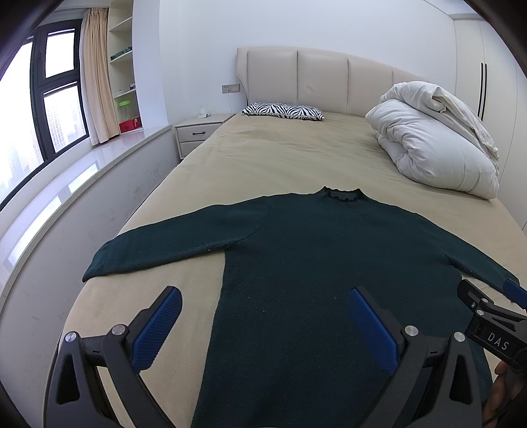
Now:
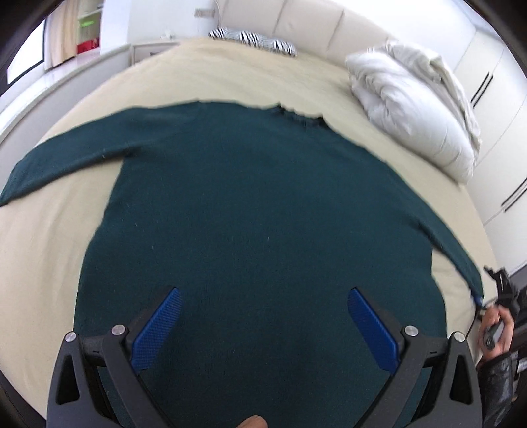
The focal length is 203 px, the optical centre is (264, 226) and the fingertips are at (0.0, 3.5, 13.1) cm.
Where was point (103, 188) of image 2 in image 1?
[215, 273]
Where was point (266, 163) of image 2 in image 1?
[327, 244]
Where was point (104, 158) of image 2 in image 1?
[209, 251]
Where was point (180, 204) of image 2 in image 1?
[276, 282]
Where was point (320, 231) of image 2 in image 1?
[370, 286]
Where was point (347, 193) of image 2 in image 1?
[386, 253]
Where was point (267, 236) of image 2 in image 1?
[334, 295]
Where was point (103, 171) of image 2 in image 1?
[210, 260]
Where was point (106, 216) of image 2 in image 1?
[225, 293]
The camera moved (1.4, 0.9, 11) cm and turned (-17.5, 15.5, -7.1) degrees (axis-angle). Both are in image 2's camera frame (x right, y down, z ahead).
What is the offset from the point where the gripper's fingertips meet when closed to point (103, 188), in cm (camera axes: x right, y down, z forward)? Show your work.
In image 1: (215, 273)
Lens distortion: too large to triangulate
Estimated depth: about 16.7 cm
Right of the camera: about -17.5 cm
Down from the camera: about -4.2 cm
Offset = (right, down, depth) - fingertips = (-17.5, -4.2, 16.7) - (0.0, 3.5, 13.1) = (-17.5, -7.7, 3.6) cm
Between the fingers? no
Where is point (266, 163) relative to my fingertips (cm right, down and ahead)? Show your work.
In image 1: (327, 244)
Lens distortion: too large to triangulate
Estimated depth: about 22.9 cm
Right of the camera: about 0.2 cm
Down from the camera: about -7.5 cm
Offset = (right, down, depth) - fingertips = (0.2, -7.5, 22.9) - (0.0, 3.5, 13.1) = (0.2, -11.0, 9.8) cm
Between the fingers? no
